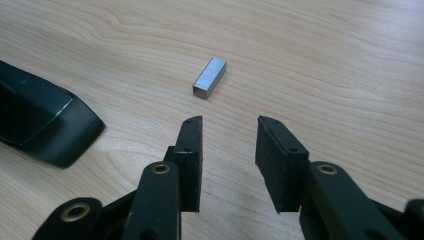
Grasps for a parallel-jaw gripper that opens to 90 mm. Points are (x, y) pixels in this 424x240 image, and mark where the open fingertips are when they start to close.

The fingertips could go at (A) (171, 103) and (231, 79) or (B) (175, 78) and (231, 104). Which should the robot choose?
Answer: B

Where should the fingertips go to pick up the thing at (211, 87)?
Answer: [[190, 72], [230, 87]]

